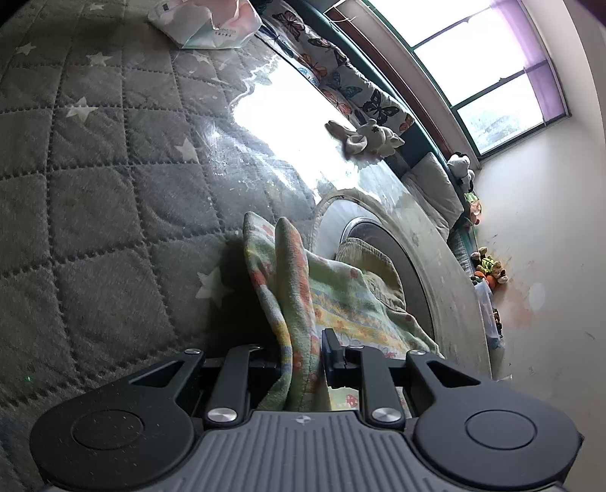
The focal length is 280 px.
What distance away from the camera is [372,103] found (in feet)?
4.614

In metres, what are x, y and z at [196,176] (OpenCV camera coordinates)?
(-0.073, -0.060, 0.172)

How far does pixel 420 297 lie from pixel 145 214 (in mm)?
372

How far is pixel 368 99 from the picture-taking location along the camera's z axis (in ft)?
4.561

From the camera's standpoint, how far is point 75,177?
0.107 meters

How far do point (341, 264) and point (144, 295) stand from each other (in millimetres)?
138

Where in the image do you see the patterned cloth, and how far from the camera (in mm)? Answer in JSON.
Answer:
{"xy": [295, 287], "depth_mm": 142}

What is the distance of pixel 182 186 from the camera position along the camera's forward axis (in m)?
0.161

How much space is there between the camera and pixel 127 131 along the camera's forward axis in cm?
14.0

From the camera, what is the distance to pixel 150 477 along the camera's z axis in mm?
36

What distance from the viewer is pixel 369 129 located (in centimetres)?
42.9

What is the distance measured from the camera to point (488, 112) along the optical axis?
2.035 metres

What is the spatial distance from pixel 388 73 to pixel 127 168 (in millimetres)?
2060

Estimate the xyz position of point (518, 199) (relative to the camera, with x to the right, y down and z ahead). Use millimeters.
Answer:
(1875, -589, 1908)

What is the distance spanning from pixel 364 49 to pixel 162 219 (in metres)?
1.990

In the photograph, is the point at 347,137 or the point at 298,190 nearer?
the point at 298,190

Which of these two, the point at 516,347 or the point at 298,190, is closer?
the point at 298,190

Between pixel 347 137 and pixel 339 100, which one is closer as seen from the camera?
pixel 347 137
